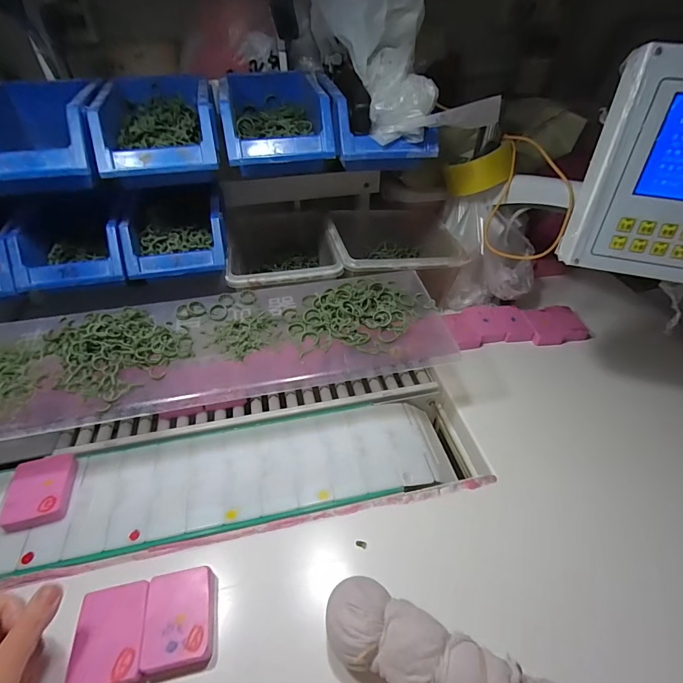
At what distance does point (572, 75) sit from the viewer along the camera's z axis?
83.4cm

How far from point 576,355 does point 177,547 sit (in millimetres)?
581

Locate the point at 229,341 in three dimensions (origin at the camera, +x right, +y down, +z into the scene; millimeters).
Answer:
(-128, 0, 448)

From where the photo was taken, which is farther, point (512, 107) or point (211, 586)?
point (512, 107)

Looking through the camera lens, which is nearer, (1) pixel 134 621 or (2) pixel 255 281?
(1) pixel 134 621

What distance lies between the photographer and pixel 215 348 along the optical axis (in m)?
0.447

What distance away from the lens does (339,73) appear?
53.0 cm

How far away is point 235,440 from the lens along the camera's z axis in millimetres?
474

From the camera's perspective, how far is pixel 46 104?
21.58 inches

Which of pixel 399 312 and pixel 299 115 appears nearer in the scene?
pixel 399 312

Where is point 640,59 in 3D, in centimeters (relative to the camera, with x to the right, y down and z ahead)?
(25.0, -23.6, 32.9)

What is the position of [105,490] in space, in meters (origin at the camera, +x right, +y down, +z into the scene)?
(-0.254, 0.160, 0.422)

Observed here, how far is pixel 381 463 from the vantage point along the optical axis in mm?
448

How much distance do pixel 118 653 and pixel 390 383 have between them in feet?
1.298

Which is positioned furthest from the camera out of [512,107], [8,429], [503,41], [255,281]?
[503,41]

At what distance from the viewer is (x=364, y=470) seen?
44.1 centimetres

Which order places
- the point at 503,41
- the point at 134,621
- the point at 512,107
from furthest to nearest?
1. the point at 503,41
2. the point at 512,107
3. the point at 134,621

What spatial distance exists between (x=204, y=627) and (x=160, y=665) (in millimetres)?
38

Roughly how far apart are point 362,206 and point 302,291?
0.849 feet

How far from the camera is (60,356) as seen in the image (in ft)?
1.402

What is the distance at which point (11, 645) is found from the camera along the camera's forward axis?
26.9 cm

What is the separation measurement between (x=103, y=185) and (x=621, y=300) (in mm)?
857

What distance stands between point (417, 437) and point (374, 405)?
7.0cm
